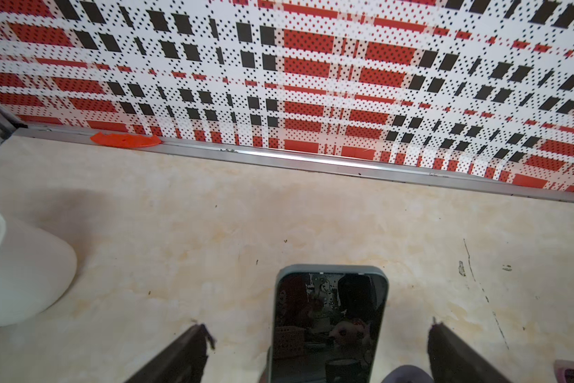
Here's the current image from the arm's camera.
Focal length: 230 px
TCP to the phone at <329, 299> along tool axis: 40 mm
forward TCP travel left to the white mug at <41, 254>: 132 mm
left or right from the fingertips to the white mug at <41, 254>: left
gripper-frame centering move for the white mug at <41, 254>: left 285 mm and down 64 mm
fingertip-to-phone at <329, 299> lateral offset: right 8 mm
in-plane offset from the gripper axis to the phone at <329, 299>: right 8 mm and down 24 mm
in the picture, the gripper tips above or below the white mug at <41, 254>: below
